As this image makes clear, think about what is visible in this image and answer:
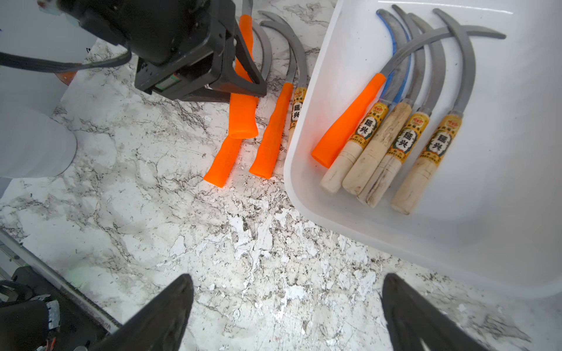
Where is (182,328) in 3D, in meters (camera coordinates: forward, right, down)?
(0.088, -0.045, 0.064)

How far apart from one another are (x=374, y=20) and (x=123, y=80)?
1.541 ft

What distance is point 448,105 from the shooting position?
259mm

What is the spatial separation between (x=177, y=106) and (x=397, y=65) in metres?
0.358

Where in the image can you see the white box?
(303,182)

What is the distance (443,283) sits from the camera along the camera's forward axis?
0.725 ft

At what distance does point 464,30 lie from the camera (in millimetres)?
274

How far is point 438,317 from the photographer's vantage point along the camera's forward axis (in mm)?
68

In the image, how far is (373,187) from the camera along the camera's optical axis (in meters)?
0.231

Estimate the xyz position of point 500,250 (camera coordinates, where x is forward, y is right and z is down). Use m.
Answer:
(0.203, 0.227, 0.074)

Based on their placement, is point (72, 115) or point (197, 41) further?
point (72, 115)

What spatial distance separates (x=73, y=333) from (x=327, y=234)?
0.375 metres

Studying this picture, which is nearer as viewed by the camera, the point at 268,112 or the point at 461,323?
the point at 461,323

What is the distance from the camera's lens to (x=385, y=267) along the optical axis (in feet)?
0.770

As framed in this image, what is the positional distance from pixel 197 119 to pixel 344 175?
0.255 meters

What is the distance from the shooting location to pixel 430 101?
25.5 cm

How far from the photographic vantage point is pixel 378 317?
8.84 inches

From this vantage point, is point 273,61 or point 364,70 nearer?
point 364,70
